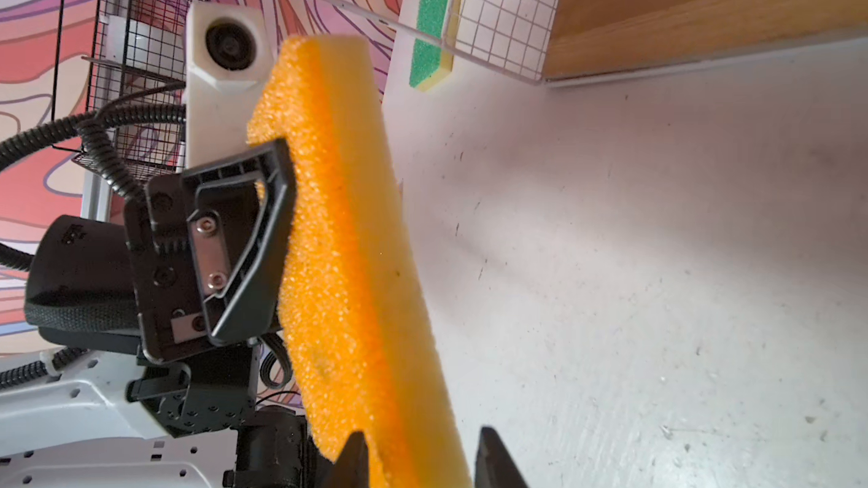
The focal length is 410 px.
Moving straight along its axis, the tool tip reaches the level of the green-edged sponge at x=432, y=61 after 40.1 cm.
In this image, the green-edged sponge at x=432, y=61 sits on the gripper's right.
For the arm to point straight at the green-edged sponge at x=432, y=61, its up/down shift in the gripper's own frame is 2.7 cm up.
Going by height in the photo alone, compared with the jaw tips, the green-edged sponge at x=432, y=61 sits higher.
